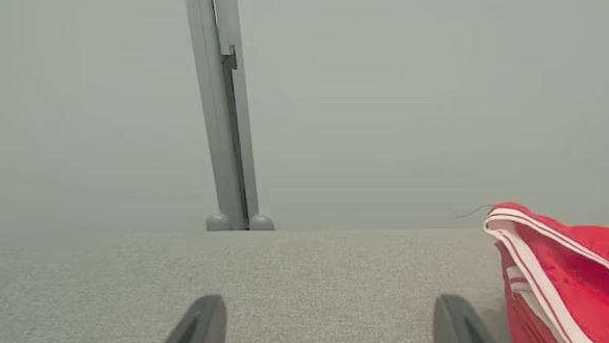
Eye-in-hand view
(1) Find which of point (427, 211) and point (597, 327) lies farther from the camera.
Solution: point (427, 211)
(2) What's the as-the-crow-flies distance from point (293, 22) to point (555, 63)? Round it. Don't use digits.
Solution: thirty-six centimetres
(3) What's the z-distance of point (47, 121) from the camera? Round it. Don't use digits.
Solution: eighty-three centimetres
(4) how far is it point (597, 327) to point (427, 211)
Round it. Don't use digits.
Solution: fifty-five centimetres
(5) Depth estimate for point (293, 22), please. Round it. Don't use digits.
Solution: seventy-five centimetres
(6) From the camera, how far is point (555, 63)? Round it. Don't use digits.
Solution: seventy-three centimetres
